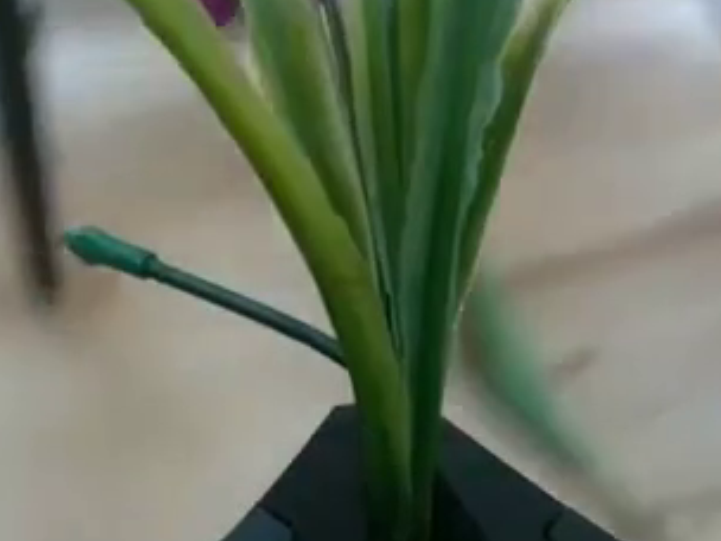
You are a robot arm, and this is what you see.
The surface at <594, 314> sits 14.0 inches from the camera.
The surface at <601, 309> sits 14.1 inches from the camera.
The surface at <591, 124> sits 16.0 inches from the camera.
